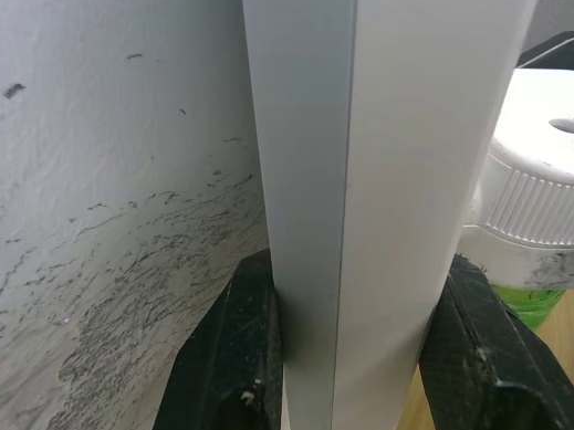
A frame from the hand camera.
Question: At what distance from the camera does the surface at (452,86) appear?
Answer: It's 5.0 cm away.

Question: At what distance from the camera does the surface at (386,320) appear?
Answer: It's 7.0 cm away.

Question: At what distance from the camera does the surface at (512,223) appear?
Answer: It's 8.9 cm away.

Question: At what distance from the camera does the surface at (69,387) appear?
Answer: It's 8.7 cm away.

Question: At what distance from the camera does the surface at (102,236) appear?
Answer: It's 7.8 cm away.

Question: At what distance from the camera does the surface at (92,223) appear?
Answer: It's 7.5 cm away.

